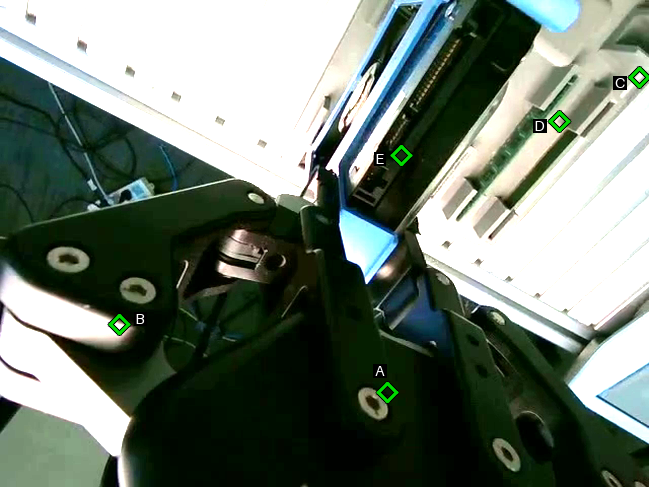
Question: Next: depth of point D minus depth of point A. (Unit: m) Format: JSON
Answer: {"answer_m": 0.251}

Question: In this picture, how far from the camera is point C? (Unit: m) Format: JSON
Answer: {"answer_m": 0.298}

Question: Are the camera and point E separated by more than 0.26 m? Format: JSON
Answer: {"answer": false}

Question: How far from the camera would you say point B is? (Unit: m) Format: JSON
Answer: {"answer_m": 0.064}

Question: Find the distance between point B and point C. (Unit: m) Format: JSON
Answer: {"answer_m": 0.383}

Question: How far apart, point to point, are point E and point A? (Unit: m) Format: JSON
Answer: {"answer_m": 0.086}

